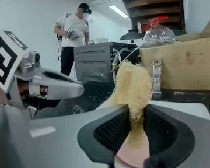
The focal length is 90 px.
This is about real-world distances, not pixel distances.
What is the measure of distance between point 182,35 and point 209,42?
0.476 m

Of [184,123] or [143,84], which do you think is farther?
[143,84]

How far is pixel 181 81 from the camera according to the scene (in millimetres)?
331

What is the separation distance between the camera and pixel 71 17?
1.250m

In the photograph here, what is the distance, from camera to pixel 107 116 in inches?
3.25

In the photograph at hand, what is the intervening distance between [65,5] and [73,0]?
287 millimetres

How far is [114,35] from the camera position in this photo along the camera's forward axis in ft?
11.235

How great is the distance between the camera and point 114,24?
10.752 feet

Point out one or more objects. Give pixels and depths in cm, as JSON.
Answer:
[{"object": "sponge", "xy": [130, 82], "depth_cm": 9.7}]

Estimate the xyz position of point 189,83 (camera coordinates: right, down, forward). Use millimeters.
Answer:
(405, 21, 307)

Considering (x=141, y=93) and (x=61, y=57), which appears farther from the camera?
(x=61, y=57)

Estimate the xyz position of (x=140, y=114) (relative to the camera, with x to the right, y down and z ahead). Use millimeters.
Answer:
(39, 37, 99)

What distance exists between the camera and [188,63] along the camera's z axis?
0.269 m

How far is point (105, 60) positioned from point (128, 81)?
26.24 inches

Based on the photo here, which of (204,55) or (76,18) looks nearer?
(204,55)

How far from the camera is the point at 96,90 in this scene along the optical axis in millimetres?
545

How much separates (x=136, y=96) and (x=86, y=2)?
3211 mm

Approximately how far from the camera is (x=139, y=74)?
9.1 cm
